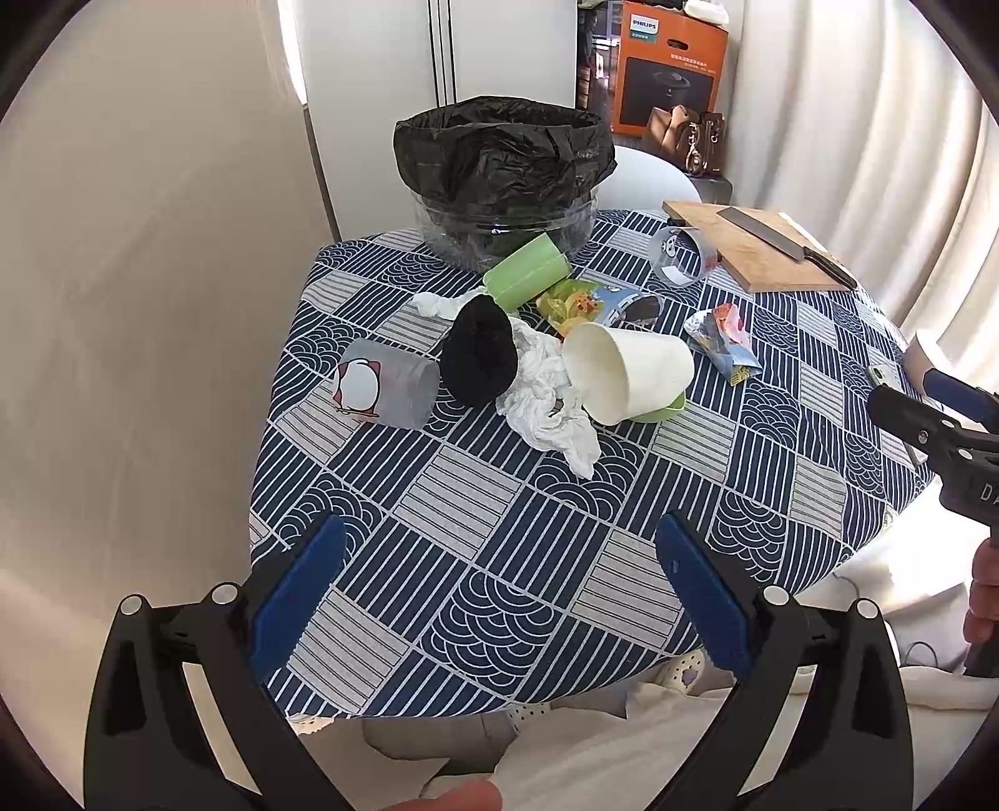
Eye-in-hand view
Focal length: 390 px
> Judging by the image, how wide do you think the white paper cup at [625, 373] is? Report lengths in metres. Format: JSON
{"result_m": 0.06}
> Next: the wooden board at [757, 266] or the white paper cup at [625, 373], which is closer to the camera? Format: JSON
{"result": "white paper cup"}
